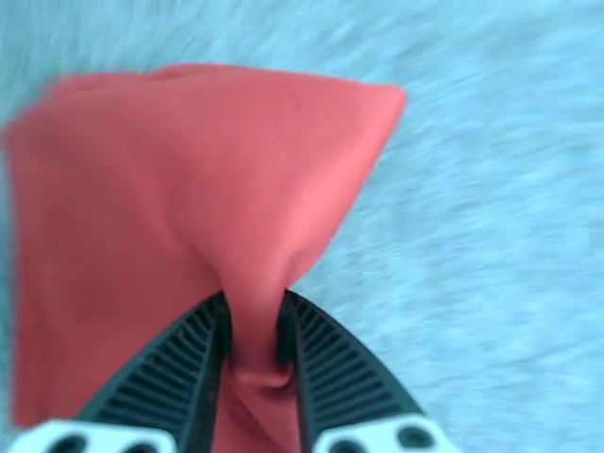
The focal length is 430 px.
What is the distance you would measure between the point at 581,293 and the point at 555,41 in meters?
0.11

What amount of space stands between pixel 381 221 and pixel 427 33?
8.8 cm

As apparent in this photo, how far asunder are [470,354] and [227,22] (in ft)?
0.64

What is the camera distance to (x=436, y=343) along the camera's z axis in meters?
0.20

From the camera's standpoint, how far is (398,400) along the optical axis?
84 millimetres

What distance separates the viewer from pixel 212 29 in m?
0.21

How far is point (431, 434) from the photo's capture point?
7.2 centimetres

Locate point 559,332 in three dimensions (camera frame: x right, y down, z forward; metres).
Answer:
(0.117, 0.049, 0.192)

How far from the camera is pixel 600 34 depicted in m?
0.19

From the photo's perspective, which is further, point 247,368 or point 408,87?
point 408,87

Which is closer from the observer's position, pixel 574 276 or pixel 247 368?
pixel 247 368

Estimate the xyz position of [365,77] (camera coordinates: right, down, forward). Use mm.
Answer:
(33, -68, 202)

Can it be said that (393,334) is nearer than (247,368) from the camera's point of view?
No

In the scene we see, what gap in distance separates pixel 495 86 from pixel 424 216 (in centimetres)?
6.6

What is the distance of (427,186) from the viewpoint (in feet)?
0.66

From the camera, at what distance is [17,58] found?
0.23 m

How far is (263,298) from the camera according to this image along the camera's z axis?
0.13 metres

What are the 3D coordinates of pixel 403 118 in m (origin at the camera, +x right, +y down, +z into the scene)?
(0.050, -0.049, 0.201)

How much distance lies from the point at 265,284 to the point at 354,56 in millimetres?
128

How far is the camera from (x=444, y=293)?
199 millimetres

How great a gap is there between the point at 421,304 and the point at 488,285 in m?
0.03
